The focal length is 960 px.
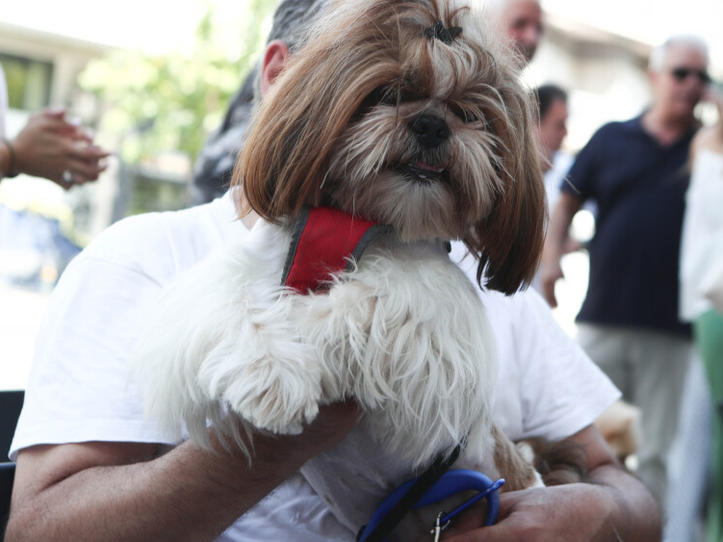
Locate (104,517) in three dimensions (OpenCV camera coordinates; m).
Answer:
(-0.42, 0.40, 1.59)

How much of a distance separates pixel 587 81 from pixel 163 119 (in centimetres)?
1611

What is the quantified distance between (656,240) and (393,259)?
164 inches

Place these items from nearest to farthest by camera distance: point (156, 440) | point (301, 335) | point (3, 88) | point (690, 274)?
1. point (301, 335)
2. point (156, 440)
3. point (3, 88)
4. point (690, 274)

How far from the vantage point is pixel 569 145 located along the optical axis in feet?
83.8

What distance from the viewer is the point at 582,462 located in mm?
2103

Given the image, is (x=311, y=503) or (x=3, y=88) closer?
(x=311, y=503)

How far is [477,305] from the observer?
162 cm

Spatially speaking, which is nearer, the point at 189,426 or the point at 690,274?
the point at 189,426

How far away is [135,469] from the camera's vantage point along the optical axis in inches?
63.6

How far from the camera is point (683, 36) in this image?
5812 mm

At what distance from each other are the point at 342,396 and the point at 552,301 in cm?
440

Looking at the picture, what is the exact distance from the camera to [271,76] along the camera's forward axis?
1.92 meters

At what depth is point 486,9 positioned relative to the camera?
1.73m

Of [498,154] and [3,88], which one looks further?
[3,88]

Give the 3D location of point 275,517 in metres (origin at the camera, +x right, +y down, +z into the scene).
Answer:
(-0.16, 0.45, 1.75)

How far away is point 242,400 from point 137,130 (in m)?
16.6

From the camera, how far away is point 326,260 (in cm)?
152

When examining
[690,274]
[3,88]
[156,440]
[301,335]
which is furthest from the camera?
[690,274]

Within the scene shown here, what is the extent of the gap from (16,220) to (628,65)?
19546 mm

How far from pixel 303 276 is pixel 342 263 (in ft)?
0.21

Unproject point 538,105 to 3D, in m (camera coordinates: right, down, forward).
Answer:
(0.33, -0.31, 1.78)

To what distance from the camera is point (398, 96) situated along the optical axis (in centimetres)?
147
